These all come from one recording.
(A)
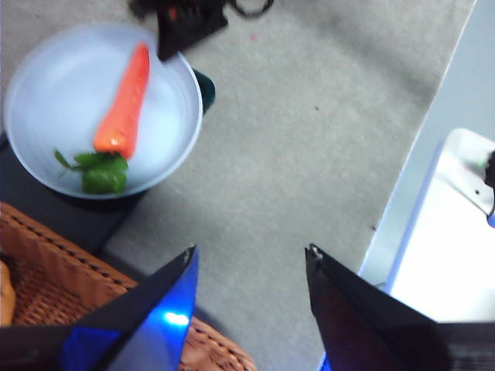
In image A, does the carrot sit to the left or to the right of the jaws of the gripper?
Left
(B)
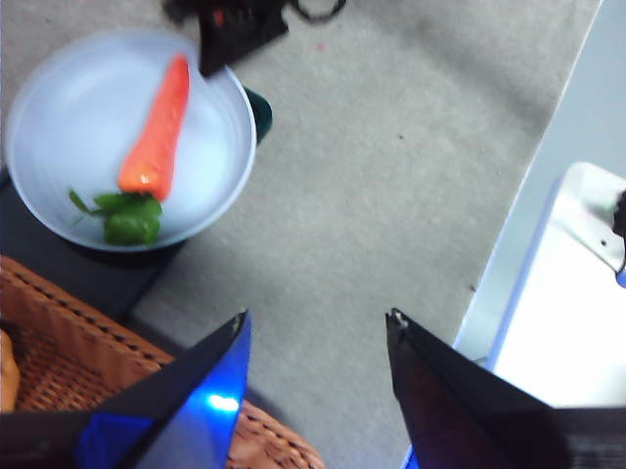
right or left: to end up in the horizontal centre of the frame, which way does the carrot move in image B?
Right
